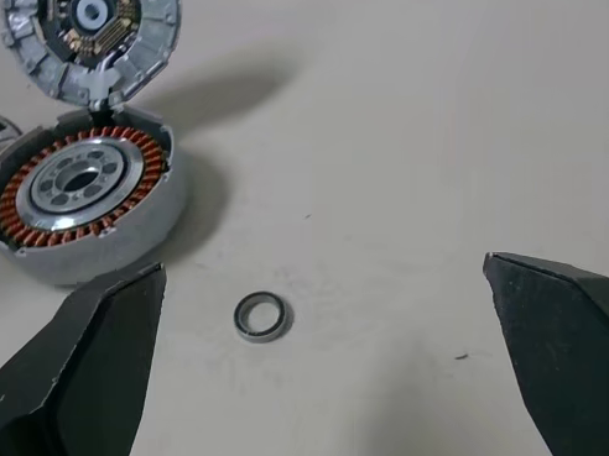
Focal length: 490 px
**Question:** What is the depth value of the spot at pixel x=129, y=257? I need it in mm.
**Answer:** 198 millimetres.

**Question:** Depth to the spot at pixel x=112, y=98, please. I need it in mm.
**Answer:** 239 millimetres.

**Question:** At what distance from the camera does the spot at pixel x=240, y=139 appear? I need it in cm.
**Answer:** 25.8 centimetres.

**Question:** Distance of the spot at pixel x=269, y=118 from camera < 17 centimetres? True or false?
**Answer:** False.

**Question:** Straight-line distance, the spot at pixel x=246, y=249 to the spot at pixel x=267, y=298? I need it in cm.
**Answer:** 2.8 centimetres.

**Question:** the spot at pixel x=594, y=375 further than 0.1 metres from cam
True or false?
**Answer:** False.

